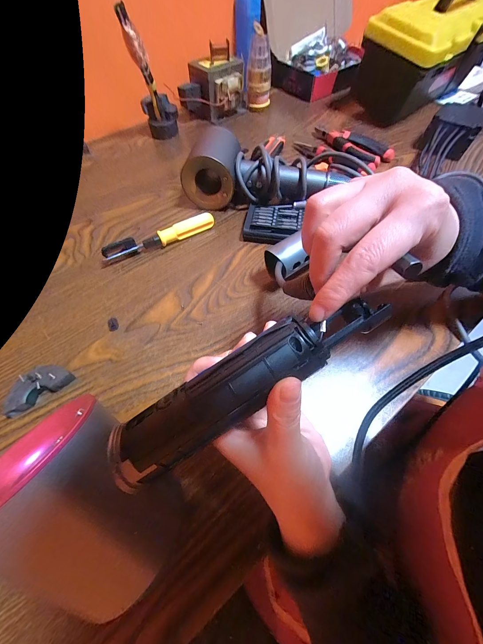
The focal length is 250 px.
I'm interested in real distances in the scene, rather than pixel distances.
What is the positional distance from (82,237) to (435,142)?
0.572 meters

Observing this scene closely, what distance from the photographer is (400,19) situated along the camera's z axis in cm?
42.8

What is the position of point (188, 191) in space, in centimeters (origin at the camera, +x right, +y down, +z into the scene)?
(-8.0, -19.4, 37.4)

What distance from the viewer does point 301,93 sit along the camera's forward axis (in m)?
0.615

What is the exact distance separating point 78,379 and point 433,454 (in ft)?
1.110

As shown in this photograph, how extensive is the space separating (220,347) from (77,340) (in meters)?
0.160

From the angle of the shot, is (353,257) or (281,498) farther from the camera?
(281,498)

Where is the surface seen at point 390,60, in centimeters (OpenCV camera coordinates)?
(25.9, -45.7, 45.4)

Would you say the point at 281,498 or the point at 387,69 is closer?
the point at 281,498

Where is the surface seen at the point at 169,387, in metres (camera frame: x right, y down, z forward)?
(-0.074, 0.066, 0.250)

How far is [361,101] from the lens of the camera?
569mm

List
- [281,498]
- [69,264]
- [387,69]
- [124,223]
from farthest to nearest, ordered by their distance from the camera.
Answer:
[387,69], [124,223], [69,264], [281,498]

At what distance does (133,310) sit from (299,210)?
0.881 ft

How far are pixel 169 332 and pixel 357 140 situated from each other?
1.605ft

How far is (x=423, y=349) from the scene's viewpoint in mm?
269

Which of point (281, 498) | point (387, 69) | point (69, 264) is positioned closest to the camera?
point (281, 498)

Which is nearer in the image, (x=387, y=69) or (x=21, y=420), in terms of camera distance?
(x=21, y=420)

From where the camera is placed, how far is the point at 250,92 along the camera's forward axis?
537 millimetres

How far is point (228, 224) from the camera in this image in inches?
14.73

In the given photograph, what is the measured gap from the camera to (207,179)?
0.356m

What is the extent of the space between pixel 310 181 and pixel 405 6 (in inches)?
14.62

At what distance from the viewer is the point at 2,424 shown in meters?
0.228

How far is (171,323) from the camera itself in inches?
11.24
